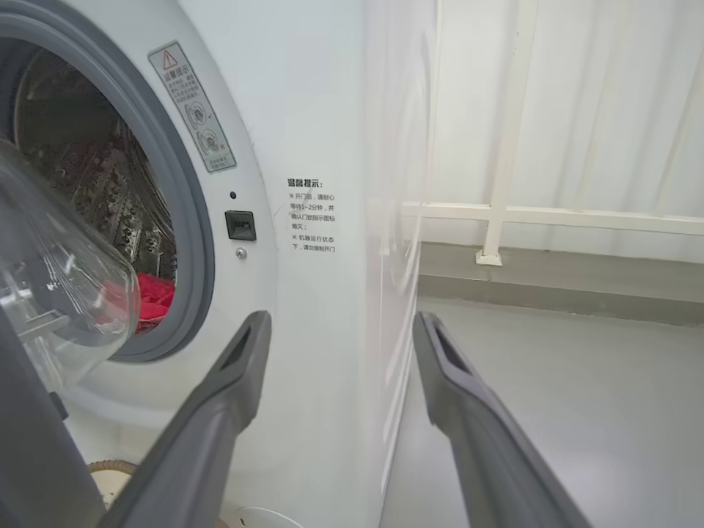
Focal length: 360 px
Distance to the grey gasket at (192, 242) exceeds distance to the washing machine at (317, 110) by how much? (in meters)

0.081 m.

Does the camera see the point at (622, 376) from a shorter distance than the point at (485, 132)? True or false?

True.

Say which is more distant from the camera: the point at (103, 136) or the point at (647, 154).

The point at (647, 154).

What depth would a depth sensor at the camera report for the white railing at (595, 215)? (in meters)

0.956 m.

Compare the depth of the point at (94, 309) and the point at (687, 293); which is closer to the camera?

The point at (94, 309).

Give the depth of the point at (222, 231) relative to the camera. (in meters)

0.262 m.

